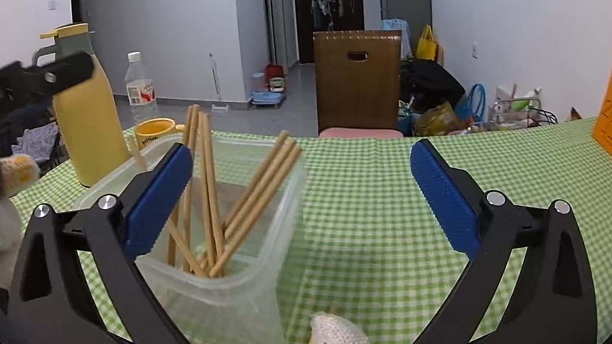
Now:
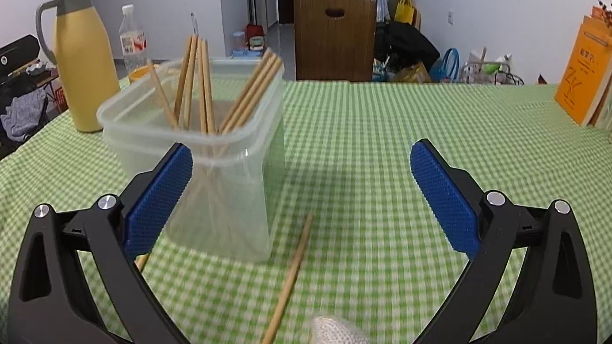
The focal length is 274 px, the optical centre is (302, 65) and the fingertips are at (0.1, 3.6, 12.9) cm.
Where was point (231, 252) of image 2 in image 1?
out of view
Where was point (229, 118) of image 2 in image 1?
[236, 212]
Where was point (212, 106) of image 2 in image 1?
[216, 196]
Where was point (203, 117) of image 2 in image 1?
[206, 208]
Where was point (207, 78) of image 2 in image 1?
[210, 162]
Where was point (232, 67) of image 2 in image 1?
[241, 147]
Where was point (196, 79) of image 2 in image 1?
[197, 160]
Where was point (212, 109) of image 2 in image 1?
[216, 201]
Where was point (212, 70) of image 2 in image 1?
[217, 150]
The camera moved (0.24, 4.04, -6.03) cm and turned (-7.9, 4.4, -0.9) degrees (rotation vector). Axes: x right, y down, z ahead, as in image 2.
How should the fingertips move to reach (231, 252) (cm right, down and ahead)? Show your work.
In image 1: out of view, so can't triangulate
Depth by eye ≈ 22.4 cm
Right of the camera ≈ -7.2 cm
Down from the camera ≈ 19.1 cm
From the fingertips = (right, down, depth) − fingertips = (-7.2, 19.1, 22.4) − (0.1, 3.6, 12.9) = (-7.3, 15.5, 9.5) cm
Between the fingers? no
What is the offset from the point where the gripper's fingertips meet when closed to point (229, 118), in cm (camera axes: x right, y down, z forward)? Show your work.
In image 1: (236, 212)
Lens distortion: too large to triangulate
Depth by eye ≈ 27.9 cm
Right of the camera ≈ -7.7 cm
Down from the camera ≈ 5.7 cm
From the fingertips = (right, down, depth) − fingertips = (-7.7, 5.7, 27.9) − (0.1, 3.6, 12.9) = (-7.8, 2.1, 15.0) cm
Between the fingers? no
